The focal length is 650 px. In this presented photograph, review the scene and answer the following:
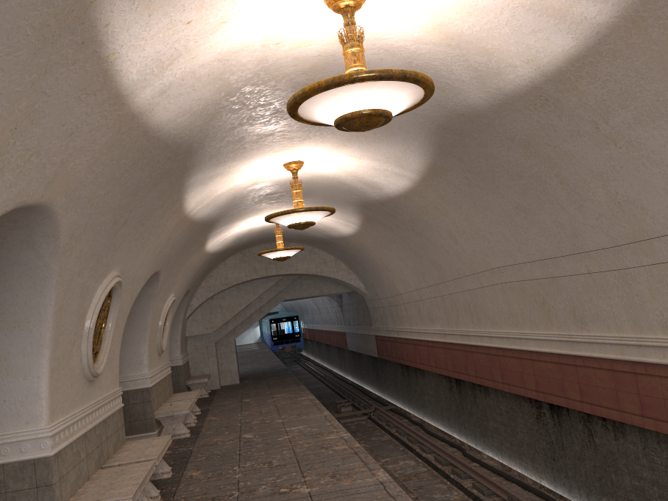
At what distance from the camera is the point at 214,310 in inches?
753

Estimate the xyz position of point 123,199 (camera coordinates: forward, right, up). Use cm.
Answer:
(609, -196, 48)

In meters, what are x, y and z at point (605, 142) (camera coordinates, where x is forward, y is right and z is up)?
(5.53, 2.30, 0.92)

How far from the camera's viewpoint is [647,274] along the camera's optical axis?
606cm

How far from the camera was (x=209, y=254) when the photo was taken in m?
14.8

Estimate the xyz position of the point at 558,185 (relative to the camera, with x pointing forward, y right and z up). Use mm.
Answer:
(6617, 2283, 658)

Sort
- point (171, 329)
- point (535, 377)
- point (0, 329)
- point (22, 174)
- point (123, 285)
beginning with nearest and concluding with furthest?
point (22, 174)
point (0, 329)
point (123, 285)
point (535, 377)
point (171, 329)

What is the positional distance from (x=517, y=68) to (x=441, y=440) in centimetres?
942

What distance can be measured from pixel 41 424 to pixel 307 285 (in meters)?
15.6

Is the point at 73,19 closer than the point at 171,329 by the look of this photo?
Yes

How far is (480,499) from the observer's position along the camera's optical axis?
30.5 feet

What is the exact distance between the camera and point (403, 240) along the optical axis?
12.4 m

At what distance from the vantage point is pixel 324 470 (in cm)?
782

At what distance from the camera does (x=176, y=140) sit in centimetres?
600

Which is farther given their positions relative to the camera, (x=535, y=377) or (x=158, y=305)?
(x=158, y=305)

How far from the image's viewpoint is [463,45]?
5223mm

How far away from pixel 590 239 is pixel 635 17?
9.89ft

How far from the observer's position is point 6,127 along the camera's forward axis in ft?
11.1

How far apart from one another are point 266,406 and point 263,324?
40216mm

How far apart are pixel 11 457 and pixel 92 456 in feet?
4.84

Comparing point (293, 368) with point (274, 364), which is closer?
point (274, 364)

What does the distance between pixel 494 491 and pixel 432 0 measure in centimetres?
702

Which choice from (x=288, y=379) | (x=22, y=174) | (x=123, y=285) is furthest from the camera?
(x=288, y=379)
